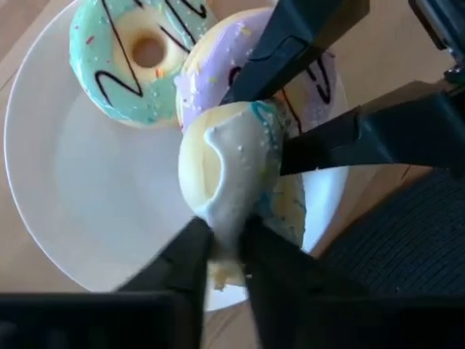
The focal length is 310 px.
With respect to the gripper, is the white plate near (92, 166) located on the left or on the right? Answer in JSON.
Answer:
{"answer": "left"}
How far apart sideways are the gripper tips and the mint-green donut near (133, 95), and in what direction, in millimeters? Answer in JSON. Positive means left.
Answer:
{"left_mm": 44}
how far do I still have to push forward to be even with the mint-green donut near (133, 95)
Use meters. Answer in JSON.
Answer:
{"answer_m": 0.062}
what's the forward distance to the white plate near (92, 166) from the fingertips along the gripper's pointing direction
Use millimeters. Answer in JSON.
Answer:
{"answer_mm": 84}
